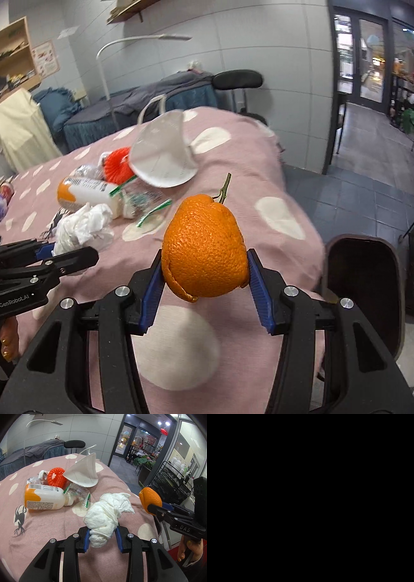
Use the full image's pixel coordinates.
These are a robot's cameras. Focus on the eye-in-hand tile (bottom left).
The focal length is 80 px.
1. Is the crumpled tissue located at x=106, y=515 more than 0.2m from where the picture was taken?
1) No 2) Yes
1
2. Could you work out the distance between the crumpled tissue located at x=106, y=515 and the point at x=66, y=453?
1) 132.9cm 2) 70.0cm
1
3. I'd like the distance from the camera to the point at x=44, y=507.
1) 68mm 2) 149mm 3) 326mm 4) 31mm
2
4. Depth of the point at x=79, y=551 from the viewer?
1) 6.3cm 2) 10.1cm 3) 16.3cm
1
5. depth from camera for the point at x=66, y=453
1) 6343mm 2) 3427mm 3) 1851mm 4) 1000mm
4
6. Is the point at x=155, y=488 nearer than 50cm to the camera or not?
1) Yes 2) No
2
